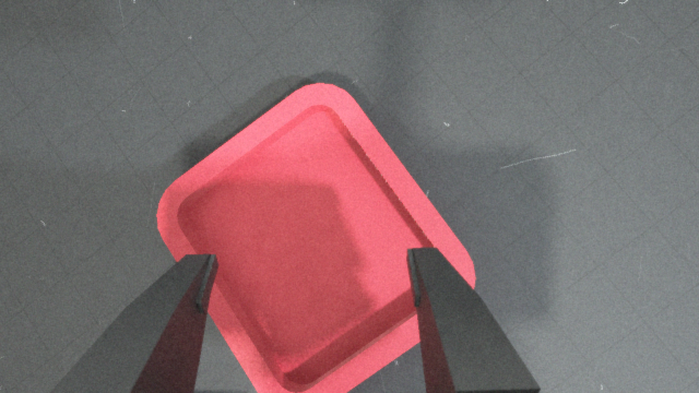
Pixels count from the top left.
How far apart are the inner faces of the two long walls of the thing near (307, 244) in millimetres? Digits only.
67

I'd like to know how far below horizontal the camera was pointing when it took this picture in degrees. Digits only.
81

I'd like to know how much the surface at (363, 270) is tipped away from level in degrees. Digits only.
0

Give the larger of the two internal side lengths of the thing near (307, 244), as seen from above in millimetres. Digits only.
77

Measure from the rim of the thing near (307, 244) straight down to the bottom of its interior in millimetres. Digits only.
8

